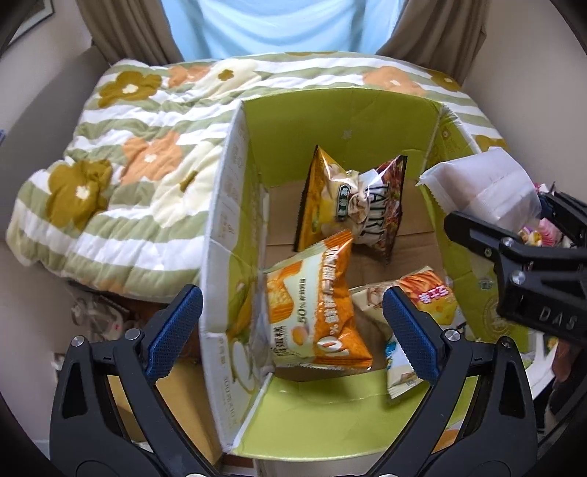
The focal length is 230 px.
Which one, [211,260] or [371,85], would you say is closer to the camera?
[211,260]

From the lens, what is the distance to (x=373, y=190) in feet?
0.62

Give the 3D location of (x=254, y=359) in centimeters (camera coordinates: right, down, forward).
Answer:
(-3.5, 12.1, 17.5)

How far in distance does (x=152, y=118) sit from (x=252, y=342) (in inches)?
33.81

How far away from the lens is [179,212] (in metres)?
0.51

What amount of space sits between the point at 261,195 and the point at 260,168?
0.110 feet

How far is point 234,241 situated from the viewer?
6.83 inches

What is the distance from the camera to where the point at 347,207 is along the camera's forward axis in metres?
0.20

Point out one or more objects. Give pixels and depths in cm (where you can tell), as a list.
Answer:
- green box (341, 121): 24.4 cm
- flowered quilt (139, 154): 60.1 cm
- orange pack (311, 312)

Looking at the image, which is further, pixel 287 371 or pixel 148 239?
pixel 148 239

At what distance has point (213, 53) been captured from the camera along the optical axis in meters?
1.04

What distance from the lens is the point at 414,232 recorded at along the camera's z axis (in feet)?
0.88

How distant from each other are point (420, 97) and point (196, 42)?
4.635ft

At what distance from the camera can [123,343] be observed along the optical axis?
0.06 metres

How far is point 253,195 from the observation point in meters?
0.24

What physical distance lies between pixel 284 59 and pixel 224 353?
43.13 inches

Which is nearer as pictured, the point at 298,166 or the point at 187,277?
the point at 298,166

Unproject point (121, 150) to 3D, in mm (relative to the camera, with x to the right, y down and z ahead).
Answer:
(-567, -247, 557)
